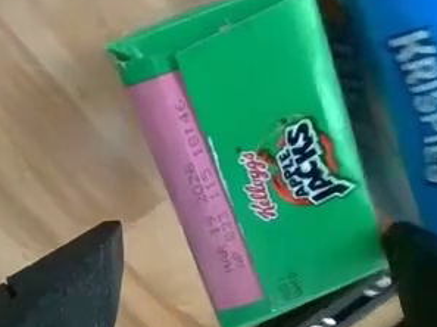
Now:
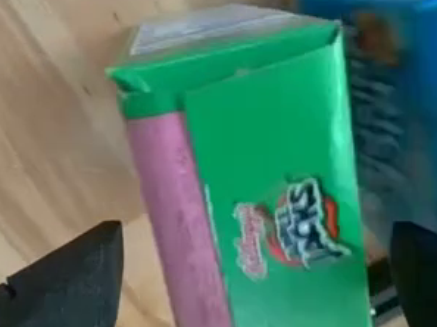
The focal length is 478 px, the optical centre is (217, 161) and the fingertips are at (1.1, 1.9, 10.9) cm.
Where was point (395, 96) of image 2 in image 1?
[351, 53]
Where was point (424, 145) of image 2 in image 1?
[378, 91]
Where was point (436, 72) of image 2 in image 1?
[372, 19]
